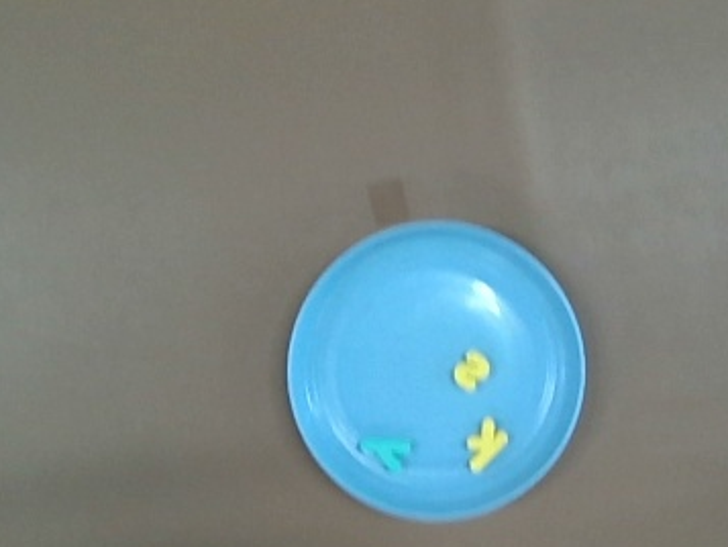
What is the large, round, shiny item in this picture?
A blue plate

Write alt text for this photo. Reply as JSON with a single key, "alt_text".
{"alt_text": "A round blue plate on a brownish-grey surface, holding two small yellow pieces and one small green piece."}

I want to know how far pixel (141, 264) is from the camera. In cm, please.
56.0 centimetres

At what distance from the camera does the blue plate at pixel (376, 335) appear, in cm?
54.0 centimetres

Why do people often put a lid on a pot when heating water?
A lid keeps heat and steam in, so the water boils sooner and uses less energy.

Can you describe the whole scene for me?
A round blue plate sits on a plain brownish-grey surface. Three small letter-like pieces lie on it, two yellow and one teal green. A small brown patch is visible on the surface just beyond the plate's edge.

